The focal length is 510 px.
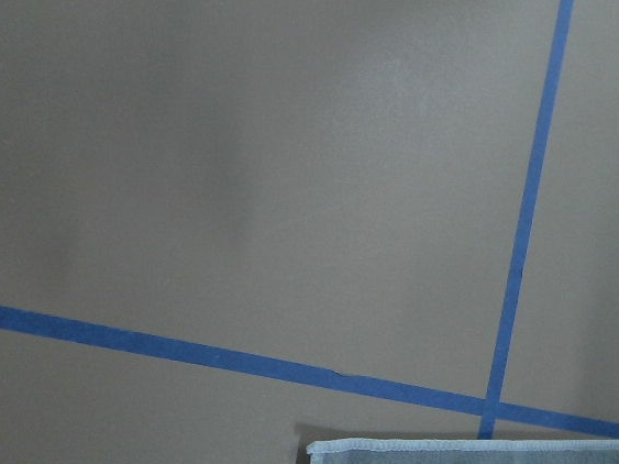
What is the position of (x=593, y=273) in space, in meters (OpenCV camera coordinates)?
(0.181, 0.026, 0.326)

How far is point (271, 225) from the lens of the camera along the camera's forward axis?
26.5cm

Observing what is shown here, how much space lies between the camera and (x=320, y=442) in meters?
0.27

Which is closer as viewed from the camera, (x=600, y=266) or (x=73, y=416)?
(x=73, y=416)

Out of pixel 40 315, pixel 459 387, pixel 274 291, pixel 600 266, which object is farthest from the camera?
pixel 600 266

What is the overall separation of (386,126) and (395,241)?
64 millimetres

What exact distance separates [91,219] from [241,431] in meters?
0.13

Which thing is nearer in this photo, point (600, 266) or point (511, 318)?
point (511, 318)

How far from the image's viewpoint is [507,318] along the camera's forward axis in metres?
0.31

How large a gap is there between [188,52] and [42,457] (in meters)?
0.20

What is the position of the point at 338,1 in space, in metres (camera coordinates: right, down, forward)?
(0.015, -0.125, 0.279)

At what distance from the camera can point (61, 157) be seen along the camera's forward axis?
0.24 metres

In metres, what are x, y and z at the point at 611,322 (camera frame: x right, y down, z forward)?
(0.196, 0.059, 0.330)

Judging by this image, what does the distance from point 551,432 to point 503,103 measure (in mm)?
204

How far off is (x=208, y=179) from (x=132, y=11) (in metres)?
0.09

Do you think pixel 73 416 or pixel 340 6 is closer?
pixel 73 416

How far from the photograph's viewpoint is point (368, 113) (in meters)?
0.28

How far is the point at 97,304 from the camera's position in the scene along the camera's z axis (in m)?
0.24

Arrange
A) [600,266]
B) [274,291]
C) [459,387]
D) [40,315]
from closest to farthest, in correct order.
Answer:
1. [40,315]
2. [274,291]
3. [459,387]
4. [600,266]

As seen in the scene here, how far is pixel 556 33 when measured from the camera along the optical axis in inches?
12.64

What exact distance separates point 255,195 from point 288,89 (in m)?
0.06

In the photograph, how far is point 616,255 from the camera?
1.089 ft

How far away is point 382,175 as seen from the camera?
28.4 centimetres
